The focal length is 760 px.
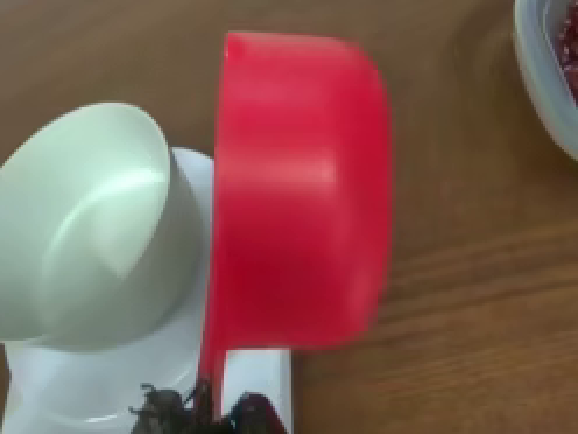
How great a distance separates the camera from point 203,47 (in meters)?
0.481

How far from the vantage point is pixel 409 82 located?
0.390 m

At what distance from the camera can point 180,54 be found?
1.608 ft

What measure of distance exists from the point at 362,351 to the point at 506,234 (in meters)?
0.078

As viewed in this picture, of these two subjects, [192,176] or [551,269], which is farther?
[192,176]

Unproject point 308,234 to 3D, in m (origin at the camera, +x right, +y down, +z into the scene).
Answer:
(0.002, 0.002, 0.093)

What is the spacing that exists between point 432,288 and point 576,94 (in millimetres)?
100

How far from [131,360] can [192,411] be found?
0.255 m

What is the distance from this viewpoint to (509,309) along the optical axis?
1.019ft

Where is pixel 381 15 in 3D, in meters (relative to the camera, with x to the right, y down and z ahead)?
(0.051, -0.114, 0.424)

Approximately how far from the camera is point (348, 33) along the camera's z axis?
0.428m

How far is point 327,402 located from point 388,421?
0.028 m

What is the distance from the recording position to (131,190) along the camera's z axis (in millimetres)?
379

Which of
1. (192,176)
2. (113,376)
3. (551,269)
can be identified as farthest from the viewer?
(192,176)

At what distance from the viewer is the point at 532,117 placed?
0.347 m

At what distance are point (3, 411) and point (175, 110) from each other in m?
0.199

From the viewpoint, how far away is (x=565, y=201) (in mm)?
322

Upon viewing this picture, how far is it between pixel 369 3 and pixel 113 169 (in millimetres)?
176

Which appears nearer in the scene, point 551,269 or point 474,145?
point 551,269

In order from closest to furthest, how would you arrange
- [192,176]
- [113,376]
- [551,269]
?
[551,269] → [113,376] → [192,176]

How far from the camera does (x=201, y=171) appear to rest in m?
0.369

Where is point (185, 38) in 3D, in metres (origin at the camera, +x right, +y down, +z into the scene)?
(-0.070, -0.120, 0.496)
